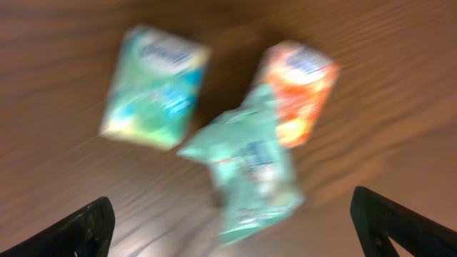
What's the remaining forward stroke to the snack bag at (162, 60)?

About 0.086 metres.

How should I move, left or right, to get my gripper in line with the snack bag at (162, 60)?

Left.

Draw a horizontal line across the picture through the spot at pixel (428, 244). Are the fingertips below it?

No.

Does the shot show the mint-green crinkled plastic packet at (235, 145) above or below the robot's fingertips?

Above.

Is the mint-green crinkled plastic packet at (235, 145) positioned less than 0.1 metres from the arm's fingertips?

Yes.

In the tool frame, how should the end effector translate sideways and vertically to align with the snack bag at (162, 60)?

0.043 metres left, then 0.048 metres up.

